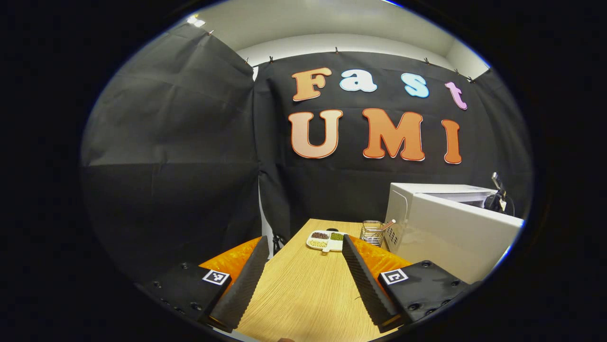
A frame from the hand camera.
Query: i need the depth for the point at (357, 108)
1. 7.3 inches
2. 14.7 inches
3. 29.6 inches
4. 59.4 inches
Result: 3. 29.6 inches
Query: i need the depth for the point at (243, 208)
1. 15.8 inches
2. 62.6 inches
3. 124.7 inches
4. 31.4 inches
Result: 4. 31.4 inches
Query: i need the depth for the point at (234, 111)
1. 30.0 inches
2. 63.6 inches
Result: 1. 30.0 inches
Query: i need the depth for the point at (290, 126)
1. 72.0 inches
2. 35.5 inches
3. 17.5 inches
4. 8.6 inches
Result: 2. 35.5 inches
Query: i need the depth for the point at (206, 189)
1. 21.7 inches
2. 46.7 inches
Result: 1. 21.7 inches
